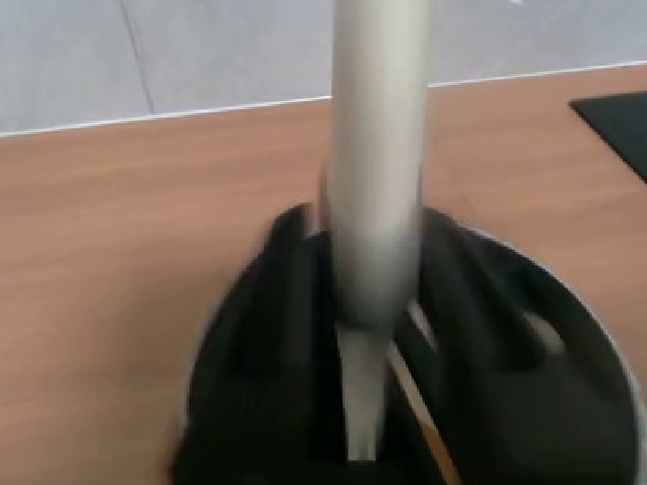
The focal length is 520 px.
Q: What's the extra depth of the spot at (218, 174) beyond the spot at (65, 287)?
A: 10.7 cm
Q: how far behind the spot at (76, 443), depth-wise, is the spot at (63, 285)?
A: 9.0 cm
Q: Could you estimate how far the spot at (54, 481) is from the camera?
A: 31.7 cm
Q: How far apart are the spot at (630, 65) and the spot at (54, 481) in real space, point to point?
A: 85.3 cm
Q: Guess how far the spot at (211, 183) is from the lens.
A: 51.9 cm
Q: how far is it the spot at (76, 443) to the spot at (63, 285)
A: 14.3 cm
